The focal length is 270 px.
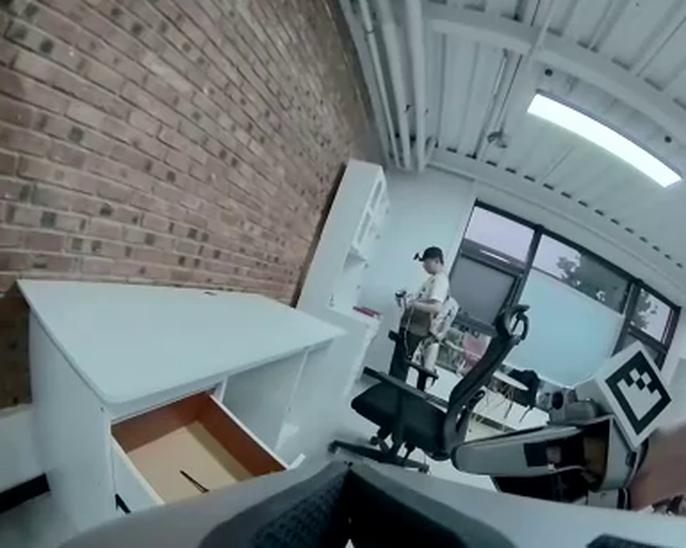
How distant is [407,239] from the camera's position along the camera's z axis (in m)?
3.436

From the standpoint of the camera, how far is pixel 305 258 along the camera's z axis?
7.227ft

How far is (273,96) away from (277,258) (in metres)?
0.956

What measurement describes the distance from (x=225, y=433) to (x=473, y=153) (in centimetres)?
382.3

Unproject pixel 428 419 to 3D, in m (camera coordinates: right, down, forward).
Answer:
(0.428, 0.703, 1.160)

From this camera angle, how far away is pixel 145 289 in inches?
34.35

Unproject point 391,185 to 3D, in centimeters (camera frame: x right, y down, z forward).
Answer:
(62.0, -116.9, 355.0)

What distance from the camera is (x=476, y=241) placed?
340.5cm

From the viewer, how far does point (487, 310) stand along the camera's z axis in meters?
3.294

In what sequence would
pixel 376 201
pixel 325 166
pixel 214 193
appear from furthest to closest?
pixel 376 201, pixel 325 166, pixel 214 193

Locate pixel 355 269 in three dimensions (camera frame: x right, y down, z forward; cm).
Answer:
(12.2, -4.6, 268.6)

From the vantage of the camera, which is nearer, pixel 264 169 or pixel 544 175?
pixel 264 169

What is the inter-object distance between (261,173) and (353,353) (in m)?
1.392

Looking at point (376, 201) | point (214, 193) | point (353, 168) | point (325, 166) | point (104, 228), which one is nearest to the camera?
point (104, 228)

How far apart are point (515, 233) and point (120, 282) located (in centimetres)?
401.0

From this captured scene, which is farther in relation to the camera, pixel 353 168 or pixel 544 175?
pixel 544 175

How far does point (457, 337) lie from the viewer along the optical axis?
333.0cm

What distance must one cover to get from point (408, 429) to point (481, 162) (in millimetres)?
3472

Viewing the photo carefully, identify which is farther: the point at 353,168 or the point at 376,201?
the point at 376,201

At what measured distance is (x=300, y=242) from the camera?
2034mm

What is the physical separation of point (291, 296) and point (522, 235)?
10.239ft

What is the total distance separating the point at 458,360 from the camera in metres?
3.282

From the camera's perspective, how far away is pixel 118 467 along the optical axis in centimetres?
32.4
